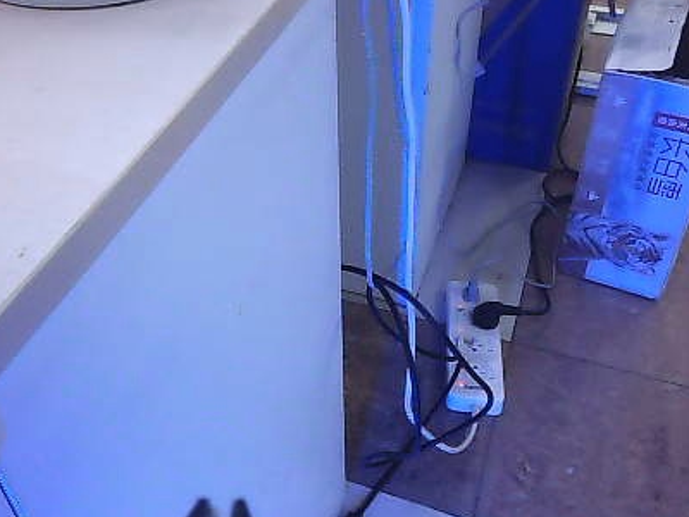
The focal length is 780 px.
Of the power strip at 477,347 and the surface at 438,45, the camera is closer to the surface at 438,45.
The distance between the lens and the carton at 655,162 is 115.4 centimetres.
The image puts the surface at 438,38 at a depth of 104.4 centimetres.
Measured from the camera, the surface at 209,330 is 49.4 centimetres away.
The surface at 329,161 has a depth from the camera of 68.5 centimetres.
The surface at 455,133 appears at a camera distance of 138.7 centimetres.
